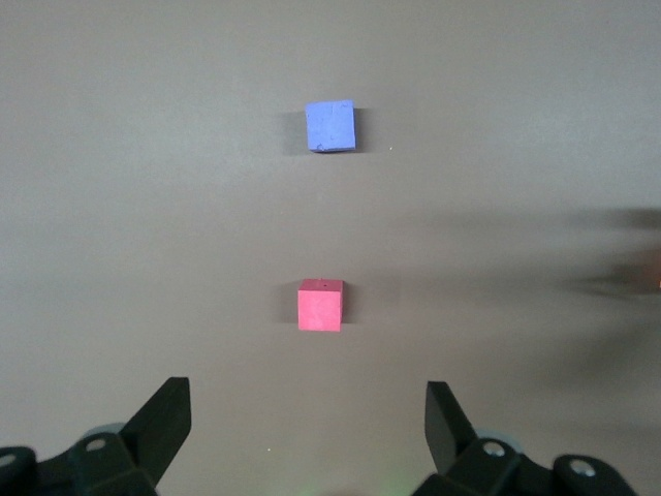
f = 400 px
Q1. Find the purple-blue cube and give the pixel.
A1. (332, 126)

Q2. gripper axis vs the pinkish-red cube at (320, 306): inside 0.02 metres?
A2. no

